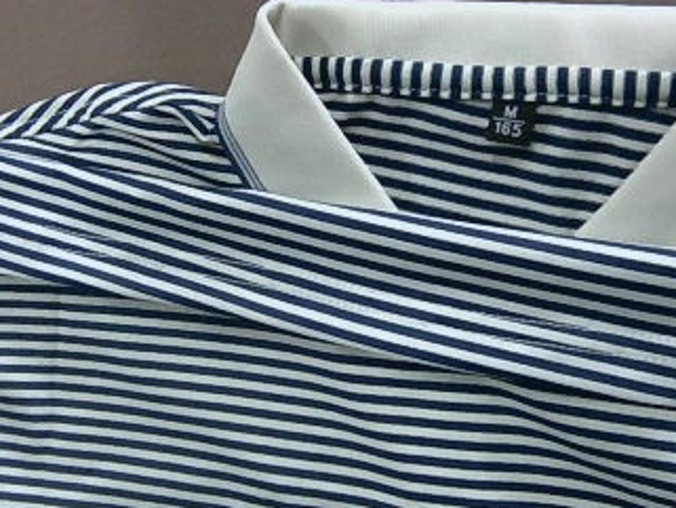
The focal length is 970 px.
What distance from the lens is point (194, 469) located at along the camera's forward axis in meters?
0.333

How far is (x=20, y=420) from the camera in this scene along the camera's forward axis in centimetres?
35.5

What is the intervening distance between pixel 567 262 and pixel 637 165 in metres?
0.036

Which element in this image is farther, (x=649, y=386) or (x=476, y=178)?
(x=476, y=178)

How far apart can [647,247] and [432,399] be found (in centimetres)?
8.0

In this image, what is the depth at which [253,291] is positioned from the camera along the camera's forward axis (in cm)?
31.0

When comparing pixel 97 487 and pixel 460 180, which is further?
pixel 97 487

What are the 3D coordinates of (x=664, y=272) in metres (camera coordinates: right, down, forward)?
(0.091, 0.005, 0.267)

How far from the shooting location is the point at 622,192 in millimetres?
273

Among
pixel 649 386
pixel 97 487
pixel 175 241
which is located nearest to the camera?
pixel 649 386

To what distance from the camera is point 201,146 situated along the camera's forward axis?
1.060 ft

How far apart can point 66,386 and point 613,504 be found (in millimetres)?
192

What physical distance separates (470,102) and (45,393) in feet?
0.598

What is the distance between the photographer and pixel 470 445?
29.6cm

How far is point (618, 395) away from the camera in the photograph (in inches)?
10.75

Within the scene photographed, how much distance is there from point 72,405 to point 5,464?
0.113 feet

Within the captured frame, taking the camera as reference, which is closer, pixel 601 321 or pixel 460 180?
pixel 601 321

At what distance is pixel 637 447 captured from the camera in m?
0.274

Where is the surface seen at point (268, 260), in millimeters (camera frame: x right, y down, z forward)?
(-22, 2, 308)

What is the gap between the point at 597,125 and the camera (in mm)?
284

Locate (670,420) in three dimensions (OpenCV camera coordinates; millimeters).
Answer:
(94, 47, 269)

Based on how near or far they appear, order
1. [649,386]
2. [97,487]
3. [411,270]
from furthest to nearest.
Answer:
1. [97,487]
2. [411,270]
3. [649,386]

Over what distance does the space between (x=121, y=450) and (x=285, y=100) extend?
13.6 cm
